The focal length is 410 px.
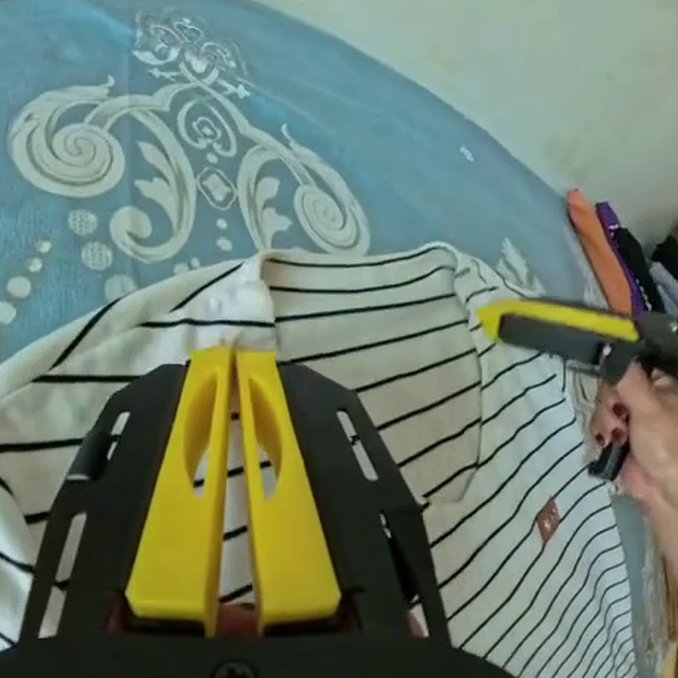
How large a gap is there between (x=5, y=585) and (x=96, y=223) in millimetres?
237

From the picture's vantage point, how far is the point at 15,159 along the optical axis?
226 millimetres

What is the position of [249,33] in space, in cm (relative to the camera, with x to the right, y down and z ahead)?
(-10.3, -45.0, 50.7)

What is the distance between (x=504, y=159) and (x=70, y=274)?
3.364 feet

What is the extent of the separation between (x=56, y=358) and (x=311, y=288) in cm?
21.4

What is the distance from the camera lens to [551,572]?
411 millimetres

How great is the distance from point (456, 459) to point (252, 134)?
377mm

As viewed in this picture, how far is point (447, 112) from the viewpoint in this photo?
0.844 metres

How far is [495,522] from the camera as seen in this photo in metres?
0.376

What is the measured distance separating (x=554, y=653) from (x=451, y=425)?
0.323 meters

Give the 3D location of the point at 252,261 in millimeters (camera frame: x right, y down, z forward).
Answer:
(-63, -59, 304)

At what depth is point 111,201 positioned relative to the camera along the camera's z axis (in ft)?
0.872

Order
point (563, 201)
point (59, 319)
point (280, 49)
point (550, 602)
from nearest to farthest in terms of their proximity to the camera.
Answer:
point (59, 319)
point (550, 602)
point (280, 49)
point (563, 201)

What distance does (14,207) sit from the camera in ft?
0.703

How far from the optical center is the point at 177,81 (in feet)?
1.206

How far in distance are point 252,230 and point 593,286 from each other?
1.025 metres

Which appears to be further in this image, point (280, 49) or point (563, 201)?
point (563, 201)

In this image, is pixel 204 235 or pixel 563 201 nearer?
pixel 204 235

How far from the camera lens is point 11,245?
0.205 m

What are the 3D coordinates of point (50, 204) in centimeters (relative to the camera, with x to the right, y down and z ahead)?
(-19.5, -10.0, 23.3)

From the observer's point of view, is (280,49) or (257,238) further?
(280,49)

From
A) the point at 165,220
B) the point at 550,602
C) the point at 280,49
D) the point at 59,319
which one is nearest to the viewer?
the point at 59,319

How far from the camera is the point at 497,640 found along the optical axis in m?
0.326
